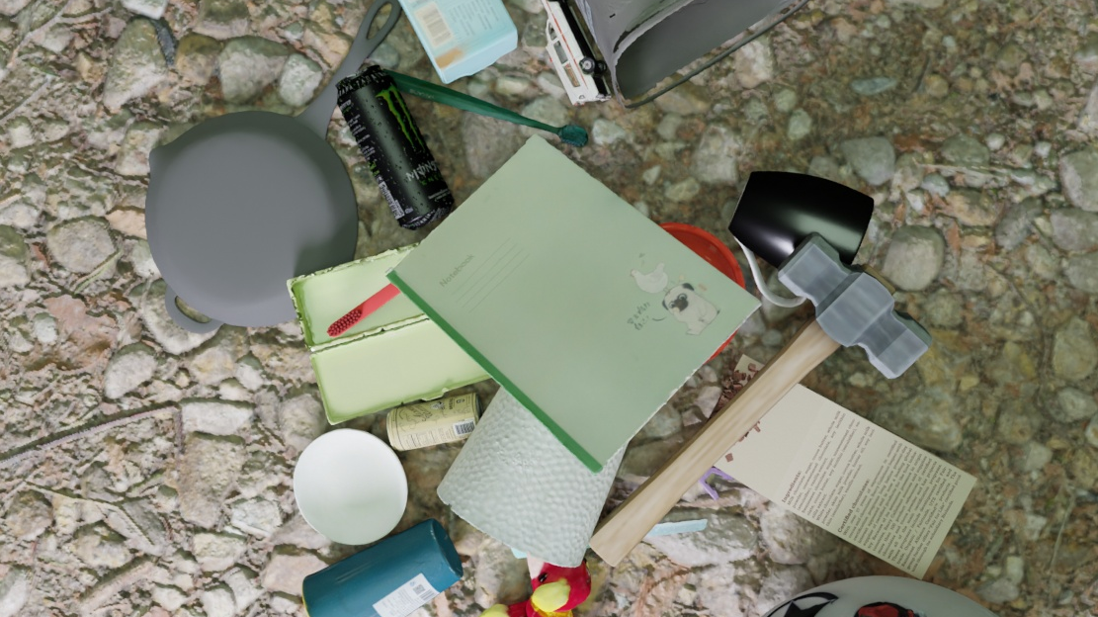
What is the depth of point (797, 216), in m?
0.72
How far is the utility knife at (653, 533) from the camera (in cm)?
80.7
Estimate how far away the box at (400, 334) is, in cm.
79.1
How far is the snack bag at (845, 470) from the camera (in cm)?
76.7
